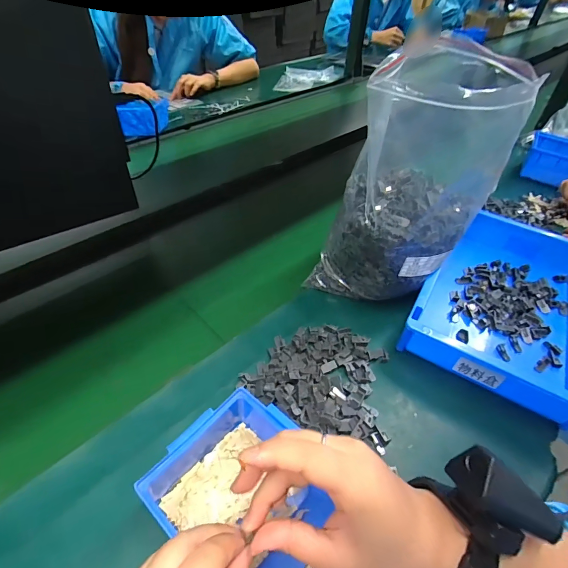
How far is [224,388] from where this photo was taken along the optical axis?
0.411 meters

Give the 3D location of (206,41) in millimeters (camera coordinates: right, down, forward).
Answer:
(-275, -857, 1241)

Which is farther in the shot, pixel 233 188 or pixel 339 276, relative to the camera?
pixel 233 188

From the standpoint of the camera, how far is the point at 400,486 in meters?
0.217

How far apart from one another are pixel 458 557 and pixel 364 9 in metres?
1.467

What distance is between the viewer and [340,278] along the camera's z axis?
505 mm

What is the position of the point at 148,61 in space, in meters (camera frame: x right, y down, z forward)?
(-0.465, -0.761, 1.203)

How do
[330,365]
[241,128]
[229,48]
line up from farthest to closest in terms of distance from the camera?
[229,48]
[241,128]
[330,365]

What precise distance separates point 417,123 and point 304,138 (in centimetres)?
49.3

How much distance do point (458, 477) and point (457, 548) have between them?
0.040 metres

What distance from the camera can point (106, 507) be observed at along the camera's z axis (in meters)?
0.321

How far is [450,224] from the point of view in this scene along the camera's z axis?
0.429 metres

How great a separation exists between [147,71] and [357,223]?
1.182 meters

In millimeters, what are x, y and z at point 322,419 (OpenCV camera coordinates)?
(41, 143, 371)

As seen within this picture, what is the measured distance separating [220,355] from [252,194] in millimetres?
373

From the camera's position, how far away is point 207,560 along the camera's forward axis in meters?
0.182

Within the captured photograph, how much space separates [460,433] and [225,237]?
51.0 cm

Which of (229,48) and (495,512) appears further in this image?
(229,48)

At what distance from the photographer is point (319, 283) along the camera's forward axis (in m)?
0.525

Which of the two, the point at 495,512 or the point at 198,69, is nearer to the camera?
the point at 495,512

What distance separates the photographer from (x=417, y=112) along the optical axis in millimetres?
452

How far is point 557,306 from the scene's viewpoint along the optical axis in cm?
50.9

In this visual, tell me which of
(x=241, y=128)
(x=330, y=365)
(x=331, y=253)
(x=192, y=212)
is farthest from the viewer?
(x=241, y=128)
